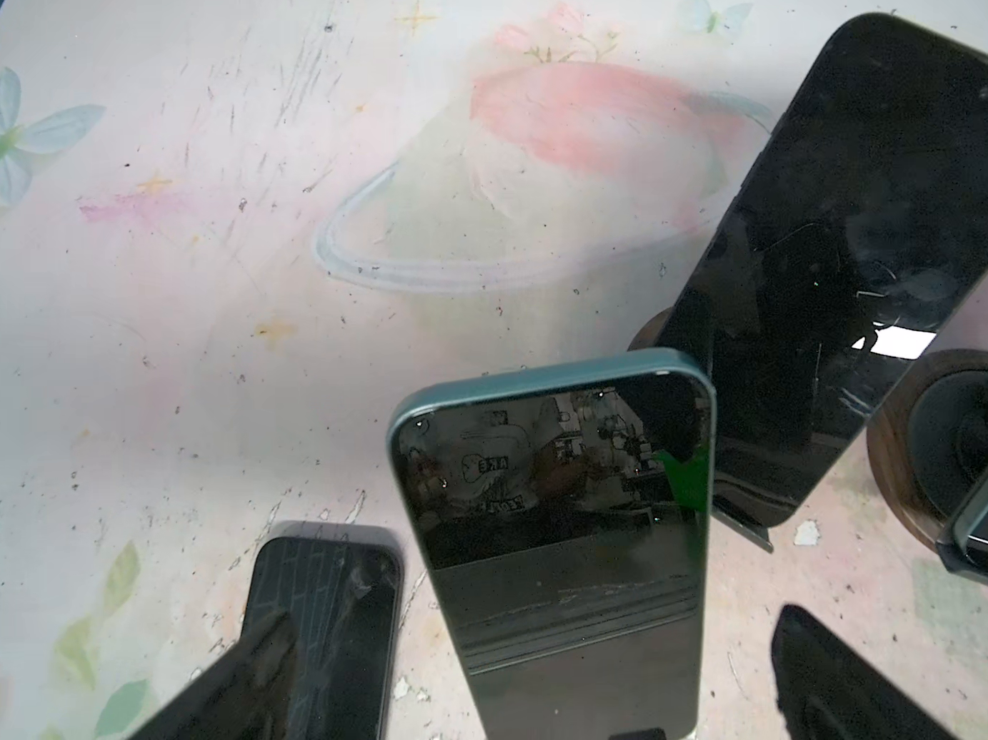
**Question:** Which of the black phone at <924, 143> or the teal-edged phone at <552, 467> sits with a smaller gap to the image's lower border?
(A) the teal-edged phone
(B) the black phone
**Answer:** (A) the teal-edged phone

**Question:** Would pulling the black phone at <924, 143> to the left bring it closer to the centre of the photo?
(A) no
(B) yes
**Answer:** (B) yes

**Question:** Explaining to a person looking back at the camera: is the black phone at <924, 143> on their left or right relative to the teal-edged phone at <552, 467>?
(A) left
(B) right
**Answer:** (A) left

